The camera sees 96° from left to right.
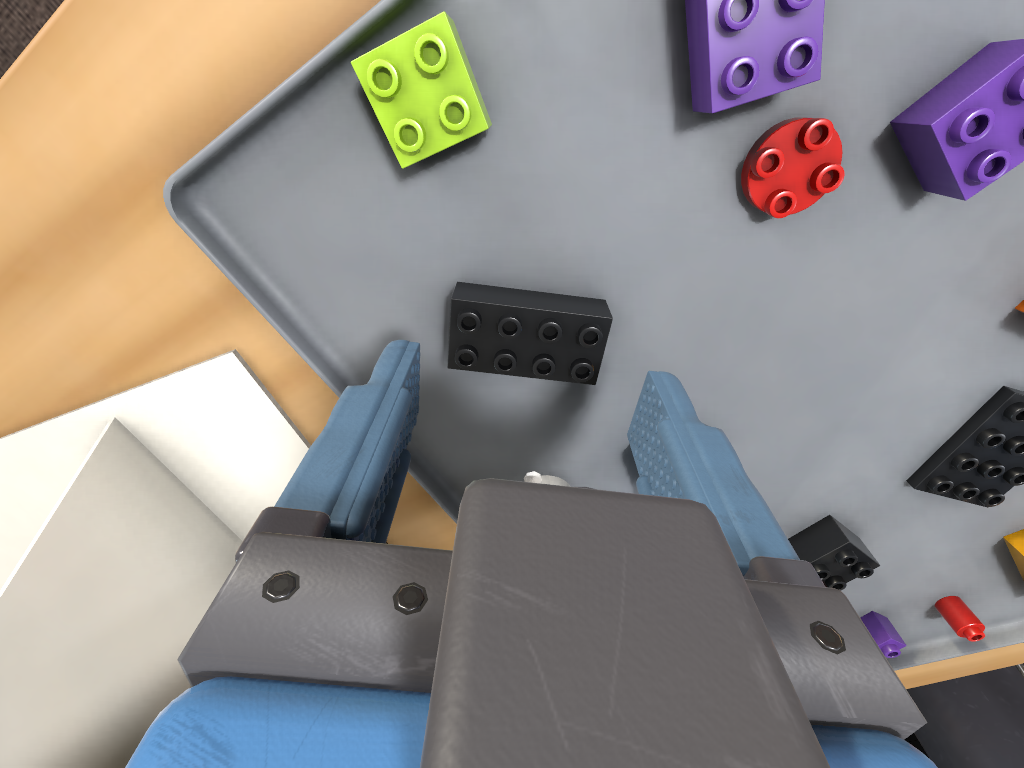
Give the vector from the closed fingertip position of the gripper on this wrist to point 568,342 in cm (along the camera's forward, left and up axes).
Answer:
(2.8, -1.7, 1.9)

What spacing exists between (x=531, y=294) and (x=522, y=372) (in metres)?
0.033

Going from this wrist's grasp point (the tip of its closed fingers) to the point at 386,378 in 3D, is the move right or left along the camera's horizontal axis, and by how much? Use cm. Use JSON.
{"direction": "left", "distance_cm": 4.1}

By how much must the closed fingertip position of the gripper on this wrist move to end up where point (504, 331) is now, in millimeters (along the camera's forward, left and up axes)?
(23, 9, 23)

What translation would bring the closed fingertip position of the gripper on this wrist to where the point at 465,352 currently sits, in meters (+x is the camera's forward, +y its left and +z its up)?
(0.026, 0.025, 0.015)

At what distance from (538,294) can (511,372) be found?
3.4 cm

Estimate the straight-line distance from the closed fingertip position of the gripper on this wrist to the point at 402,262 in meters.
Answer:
0.079

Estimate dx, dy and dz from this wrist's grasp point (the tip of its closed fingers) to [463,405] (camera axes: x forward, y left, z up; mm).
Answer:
(69, 30, -8)

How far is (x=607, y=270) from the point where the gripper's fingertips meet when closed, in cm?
6.7

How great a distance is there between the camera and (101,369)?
0.736 ft

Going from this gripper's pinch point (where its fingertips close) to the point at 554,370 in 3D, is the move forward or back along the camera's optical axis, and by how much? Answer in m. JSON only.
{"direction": "forward", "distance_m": 0.030}

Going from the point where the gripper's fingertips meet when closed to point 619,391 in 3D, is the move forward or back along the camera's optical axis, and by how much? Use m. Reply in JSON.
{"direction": "forward", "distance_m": 0.063}

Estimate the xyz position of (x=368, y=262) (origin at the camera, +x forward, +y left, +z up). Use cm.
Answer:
(18.9, 5.9, 5.0)

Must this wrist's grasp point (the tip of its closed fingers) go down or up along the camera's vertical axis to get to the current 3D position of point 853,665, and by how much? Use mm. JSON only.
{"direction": "down", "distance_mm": 37}

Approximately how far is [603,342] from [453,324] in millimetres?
61

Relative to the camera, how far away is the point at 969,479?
0.238m

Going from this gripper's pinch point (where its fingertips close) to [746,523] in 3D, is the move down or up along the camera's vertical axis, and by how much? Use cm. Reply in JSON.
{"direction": "down", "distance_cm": 2.7}

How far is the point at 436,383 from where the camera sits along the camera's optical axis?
220 millimetres

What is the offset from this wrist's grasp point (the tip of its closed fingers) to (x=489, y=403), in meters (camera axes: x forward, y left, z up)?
(0.068, 0.017, -0.007)

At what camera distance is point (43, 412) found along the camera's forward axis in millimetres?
239
